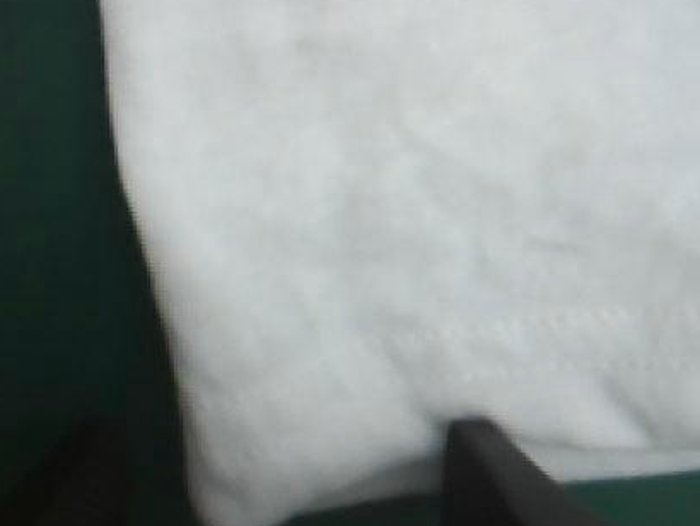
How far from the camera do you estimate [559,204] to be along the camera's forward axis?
11.4cm

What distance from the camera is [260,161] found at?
107mm

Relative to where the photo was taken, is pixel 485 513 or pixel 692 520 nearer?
pixel 485 513

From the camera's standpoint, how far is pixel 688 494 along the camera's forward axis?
0.136 metres

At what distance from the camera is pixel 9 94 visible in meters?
0.104

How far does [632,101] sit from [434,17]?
28 millimetres

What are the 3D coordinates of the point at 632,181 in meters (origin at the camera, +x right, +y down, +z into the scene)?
(0.037, -0.011, 0.114)

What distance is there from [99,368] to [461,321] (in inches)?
2.03

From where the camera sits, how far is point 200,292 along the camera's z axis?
108 mm

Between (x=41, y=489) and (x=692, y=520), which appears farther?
(x=692, y=520)

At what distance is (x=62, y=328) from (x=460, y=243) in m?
0.056

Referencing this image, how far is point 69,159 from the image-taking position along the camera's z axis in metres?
0.108

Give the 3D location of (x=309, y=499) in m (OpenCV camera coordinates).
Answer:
(-0.006, 0.035, 0.123)

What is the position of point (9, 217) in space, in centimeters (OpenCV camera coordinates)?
(-4.5, -0.6, 10.9)

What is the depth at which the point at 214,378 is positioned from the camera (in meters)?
0.112

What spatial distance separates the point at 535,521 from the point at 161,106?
6.4 centimetres

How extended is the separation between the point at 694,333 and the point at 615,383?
12 millimetres

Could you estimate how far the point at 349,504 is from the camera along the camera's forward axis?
13.0 cm

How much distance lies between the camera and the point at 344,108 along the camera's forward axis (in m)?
0.107
